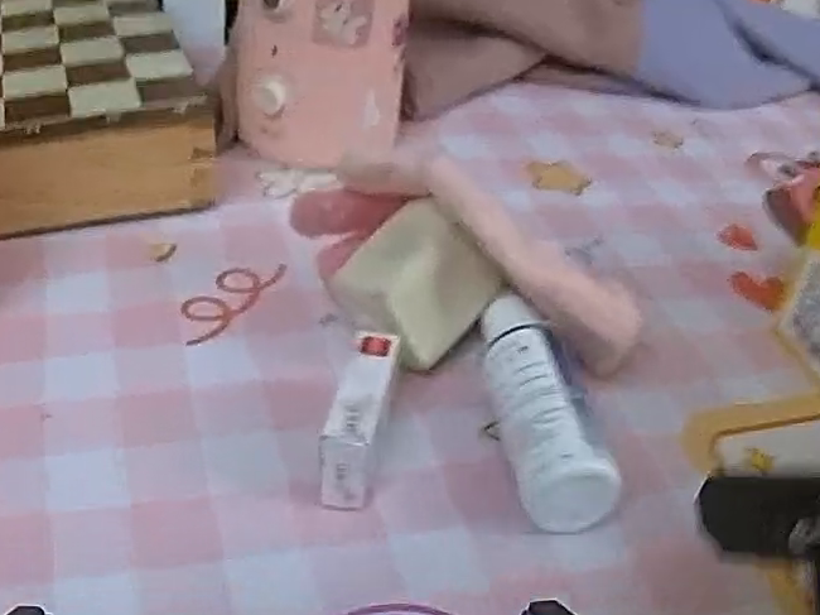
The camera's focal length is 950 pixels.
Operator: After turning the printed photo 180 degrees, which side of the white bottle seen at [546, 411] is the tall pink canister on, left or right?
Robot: right
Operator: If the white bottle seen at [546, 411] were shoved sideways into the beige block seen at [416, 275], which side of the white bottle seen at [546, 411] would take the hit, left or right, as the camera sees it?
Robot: left
